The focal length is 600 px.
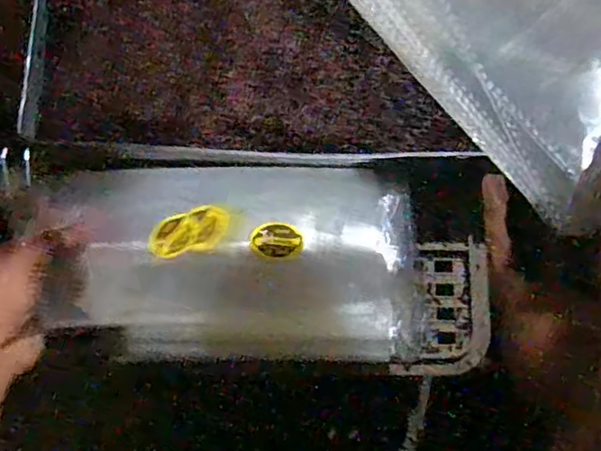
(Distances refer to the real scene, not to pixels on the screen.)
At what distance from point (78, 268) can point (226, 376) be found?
0.14 metres

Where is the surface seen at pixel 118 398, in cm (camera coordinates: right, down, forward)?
(-13.7, 12.9, 44.4)

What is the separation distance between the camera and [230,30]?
0.53 metres

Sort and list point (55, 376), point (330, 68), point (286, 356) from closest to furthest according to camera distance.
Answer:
1. point (55, 376)
2. point (286, 356)
3. point (330, 68)

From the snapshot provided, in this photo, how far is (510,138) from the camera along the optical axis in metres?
0.28

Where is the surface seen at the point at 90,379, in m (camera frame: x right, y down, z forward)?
(-0.155, 0.114, 0.436)

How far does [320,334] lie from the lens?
46.9 centimetres

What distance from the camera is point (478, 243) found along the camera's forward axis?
1.750 feet

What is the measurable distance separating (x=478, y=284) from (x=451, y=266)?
0.093 ft

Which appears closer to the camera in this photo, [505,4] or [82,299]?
[505,4]

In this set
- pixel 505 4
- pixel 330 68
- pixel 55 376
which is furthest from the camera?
pixel 330 68

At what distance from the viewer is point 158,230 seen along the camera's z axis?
1.476ft

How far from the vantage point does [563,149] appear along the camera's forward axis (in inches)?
10.83

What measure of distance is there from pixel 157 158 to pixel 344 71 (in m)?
0.18

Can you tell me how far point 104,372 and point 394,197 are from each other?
261mm

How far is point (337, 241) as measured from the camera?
1.516ft

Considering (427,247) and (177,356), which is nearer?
(177,356)

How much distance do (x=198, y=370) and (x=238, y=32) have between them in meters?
0.29

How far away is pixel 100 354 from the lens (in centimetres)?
44.2

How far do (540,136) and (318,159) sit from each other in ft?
0.81

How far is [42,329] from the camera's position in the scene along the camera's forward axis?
42.0 centimetres

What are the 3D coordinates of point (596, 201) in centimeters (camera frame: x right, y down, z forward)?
(13.2, -1.1, 27.1)

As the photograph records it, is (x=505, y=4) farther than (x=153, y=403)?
No
